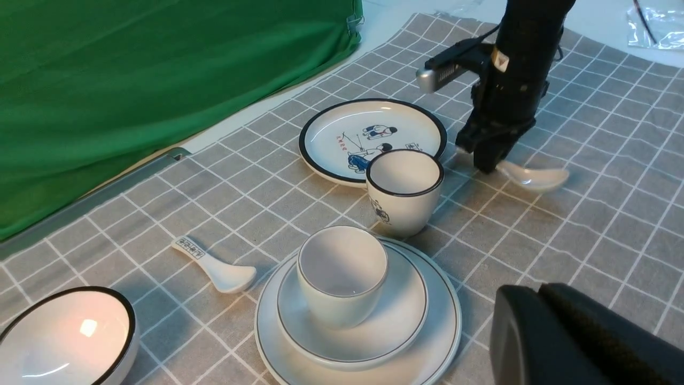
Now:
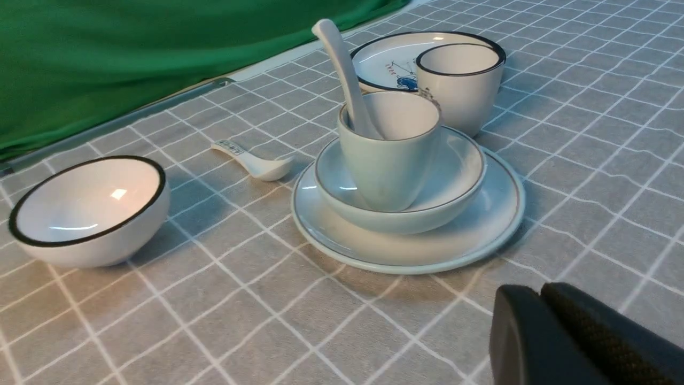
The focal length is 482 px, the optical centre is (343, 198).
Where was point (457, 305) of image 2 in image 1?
out of view
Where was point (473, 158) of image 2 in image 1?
[417, 282]
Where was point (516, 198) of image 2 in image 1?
[454, 315]
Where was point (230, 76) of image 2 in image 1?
[183, 145]
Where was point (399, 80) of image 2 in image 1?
[350, 158]
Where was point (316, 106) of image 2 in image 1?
[272, 188]
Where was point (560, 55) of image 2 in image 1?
hidden
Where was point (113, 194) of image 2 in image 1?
[83, 329]
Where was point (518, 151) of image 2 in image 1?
[456, 251]
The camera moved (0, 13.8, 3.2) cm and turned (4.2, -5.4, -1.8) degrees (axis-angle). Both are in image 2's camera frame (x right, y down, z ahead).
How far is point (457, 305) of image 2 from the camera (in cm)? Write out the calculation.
Same point in image 1: out of view, so can't triangulate
Depth: about 31.4 cm
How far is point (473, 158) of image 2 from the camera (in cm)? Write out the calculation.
Same point in image 1: (417, 282)
Lens distortion: small
Without the rotation = (417, 282) rotated by (-4.2, 5.4, 1.8) degrees = (463, 324)
Disparity in y = 324 - 158 = 166 px
Pixels from centre = 324 - 198 = 126 px
Depth = (focal length * move down - pixels from centre * move ahead) / disparity = (482 * 13.8 - 126 * 3.2) / 166 = (6651.6 - 403.2) / 166 = 6248.4 / 166 = 37.6 cm
